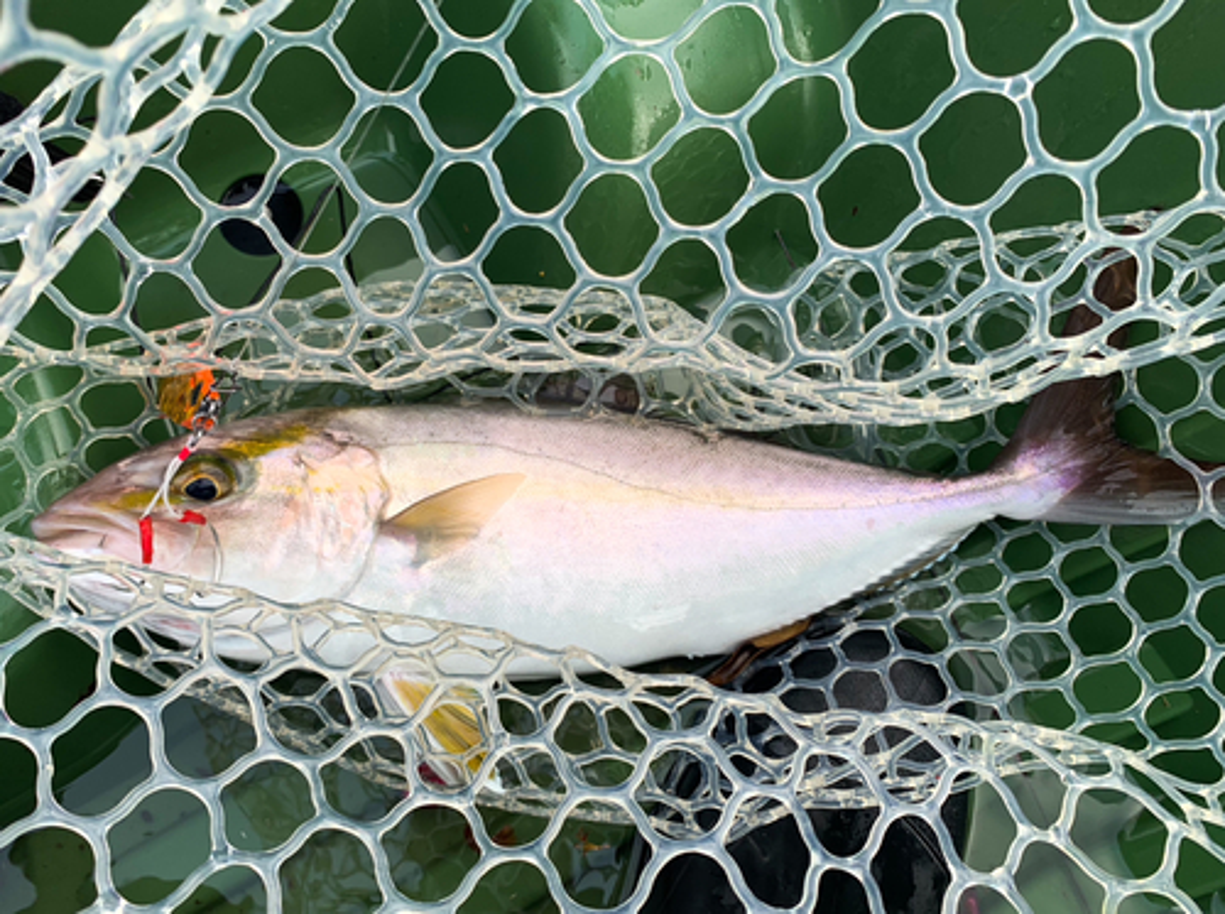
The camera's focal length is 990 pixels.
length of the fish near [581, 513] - 17.5 inches
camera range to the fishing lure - 14.0 inches
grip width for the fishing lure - 0.8 inches
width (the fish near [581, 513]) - 3.4 inches
